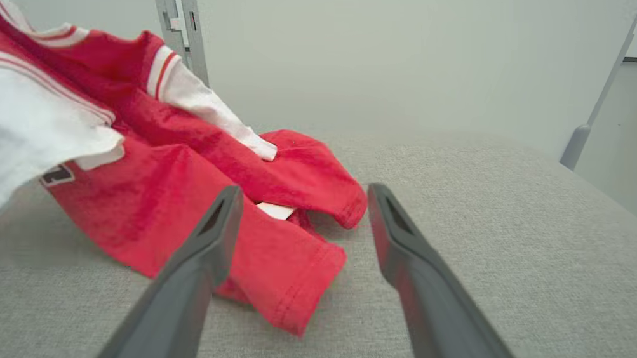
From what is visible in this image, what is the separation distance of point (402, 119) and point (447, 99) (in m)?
0.11

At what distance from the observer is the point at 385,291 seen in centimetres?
22.3

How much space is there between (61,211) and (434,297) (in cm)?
33.2

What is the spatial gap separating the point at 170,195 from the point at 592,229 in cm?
36.4

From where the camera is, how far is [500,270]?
0.25 meters

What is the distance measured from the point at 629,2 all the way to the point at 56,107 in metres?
1.03

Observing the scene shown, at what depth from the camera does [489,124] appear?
31.78 inches

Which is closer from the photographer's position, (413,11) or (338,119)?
(413,11)

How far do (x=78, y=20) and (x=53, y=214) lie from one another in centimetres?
54.5

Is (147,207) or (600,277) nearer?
(147,207)

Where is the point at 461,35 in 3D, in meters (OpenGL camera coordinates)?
(0.306, 0.309, -0.683)

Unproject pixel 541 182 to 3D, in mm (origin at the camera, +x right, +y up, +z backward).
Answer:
(245, -4, -360)

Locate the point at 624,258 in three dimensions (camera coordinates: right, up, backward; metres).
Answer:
(0.249, -0.065, -0.266)

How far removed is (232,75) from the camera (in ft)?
2.25

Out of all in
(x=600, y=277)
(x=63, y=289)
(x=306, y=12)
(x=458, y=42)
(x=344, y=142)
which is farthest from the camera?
(x=458, y=42)

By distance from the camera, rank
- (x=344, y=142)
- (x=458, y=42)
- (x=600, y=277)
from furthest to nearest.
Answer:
1. (x=458, y=42)
2. (x=344, y=142)
3. (x=600, y=277)

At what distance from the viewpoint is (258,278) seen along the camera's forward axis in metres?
0.18

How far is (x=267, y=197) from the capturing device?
253 mm

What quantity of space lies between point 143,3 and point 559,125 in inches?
39.91

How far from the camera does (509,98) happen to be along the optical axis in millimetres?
773

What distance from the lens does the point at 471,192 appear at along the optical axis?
1.090 feet

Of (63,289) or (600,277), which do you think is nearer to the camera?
(63,289)

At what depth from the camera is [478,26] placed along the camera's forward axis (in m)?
0.68
